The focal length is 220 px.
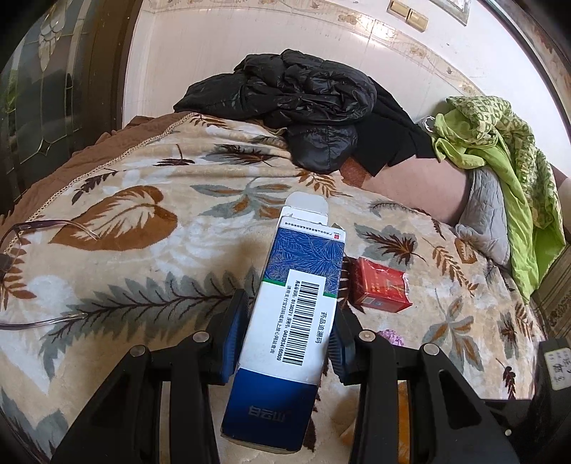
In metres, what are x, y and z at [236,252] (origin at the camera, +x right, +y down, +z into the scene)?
(-0.048, 0.015, 0.215)

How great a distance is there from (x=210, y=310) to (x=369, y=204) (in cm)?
40.8

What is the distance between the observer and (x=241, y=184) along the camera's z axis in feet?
1.12

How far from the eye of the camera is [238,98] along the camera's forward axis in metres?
0.46

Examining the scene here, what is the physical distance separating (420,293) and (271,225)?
0.24 m

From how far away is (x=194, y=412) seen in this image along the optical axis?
4.1 centimetres

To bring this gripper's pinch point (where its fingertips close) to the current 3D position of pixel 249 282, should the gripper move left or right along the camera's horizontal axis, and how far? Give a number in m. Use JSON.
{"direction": "left", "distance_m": 0.031}

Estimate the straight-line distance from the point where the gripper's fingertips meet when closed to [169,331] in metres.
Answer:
0.10

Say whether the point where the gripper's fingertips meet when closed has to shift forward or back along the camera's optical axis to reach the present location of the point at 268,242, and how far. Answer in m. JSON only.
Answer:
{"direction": "forward", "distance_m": 0.098}

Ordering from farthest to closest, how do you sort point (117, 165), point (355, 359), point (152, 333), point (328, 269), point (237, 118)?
point (237, 118), point (117, 165), point (152, 333), point (328, 269), point (355, 359)

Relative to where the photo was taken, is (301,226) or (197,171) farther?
(197,171)

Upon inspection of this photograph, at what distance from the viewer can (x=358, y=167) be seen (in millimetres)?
542

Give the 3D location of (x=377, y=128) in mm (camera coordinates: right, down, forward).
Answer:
(253, -299, 509)

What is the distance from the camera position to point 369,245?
0.33 meters

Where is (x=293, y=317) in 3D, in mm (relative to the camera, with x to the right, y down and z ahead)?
(4, 33, 87)

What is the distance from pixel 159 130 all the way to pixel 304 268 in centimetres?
49.9

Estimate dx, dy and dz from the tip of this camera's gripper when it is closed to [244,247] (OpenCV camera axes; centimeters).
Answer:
(-4.1, -2.5, 9.1)

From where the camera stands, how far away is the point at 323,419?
0.12m

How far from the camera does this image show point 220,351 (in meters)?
0.07

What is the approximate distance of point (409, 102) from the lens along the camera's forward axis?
0.64m

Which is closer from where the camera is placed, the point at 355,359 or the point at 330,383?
the point at 355,359

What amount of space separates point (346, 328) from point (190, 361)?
0.06 metres

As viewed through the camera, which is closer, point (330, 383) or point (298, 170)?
point (330, 383)

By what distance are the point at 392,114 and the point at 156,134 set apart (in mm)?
638

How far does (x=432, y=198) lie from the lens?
0.57 meters

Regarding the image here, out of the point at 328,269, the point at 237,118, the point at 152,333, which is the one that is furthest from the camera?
the point at 237,118

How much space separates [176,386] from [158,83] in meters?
1.04
